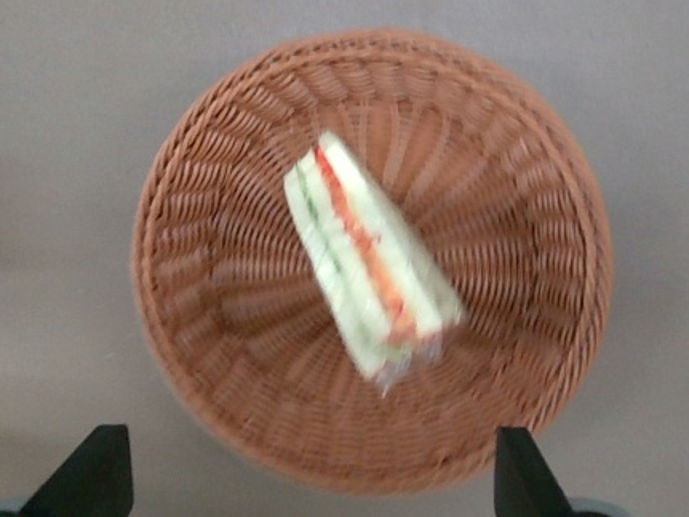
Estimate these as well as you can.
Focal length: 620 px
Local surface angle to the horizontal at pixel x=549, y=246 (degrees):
62
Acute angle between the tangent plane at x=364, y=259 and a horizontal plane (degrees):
40
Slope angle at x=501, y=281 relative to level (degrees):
3
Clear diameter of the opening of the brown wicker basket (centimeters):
27.4
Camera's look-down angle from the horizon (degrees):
75
